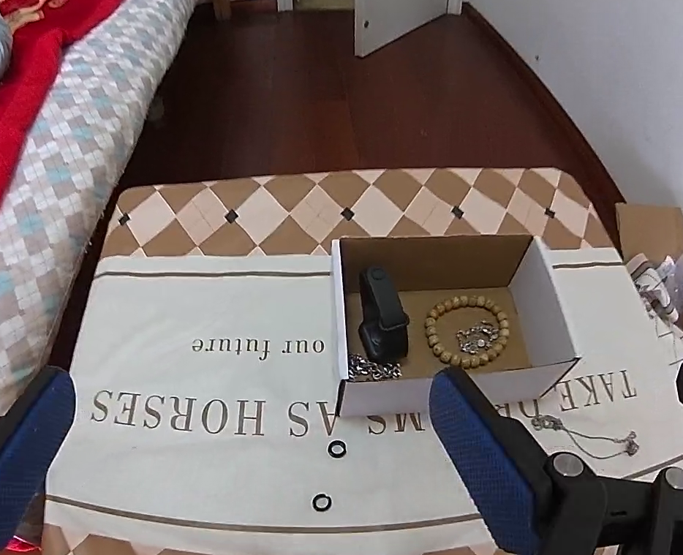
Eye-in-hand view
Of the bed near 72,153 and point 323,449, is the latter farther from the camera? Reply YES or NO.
NO
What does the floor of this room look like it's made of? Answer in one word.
Wood
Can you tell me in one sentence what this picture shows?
An open box holding a black smartwatch-like band, a beaded bracelet and some silvery chains sits on a cloth-covered table beside a bed, with gripper fingers reaching in from the edges.
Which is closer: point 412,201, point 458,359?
point 458,359
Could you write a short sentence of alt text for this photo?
A small open box of jewelry and a black wristband on a table with a printed cloth.
